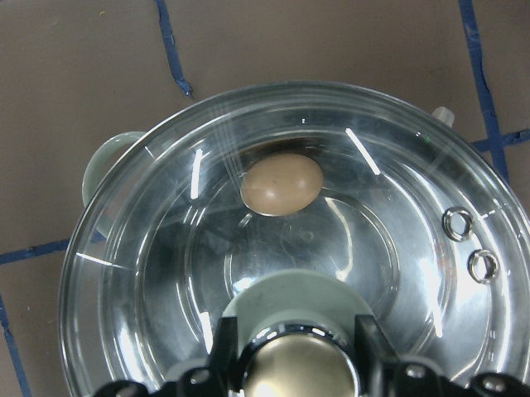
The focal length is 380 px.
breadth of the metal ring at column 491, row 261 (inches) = 0.6
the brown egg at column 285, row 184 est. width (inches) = 2.1
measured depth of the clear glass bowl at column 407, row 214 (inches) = 9.7
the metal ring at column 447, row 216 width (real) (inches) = 0.7
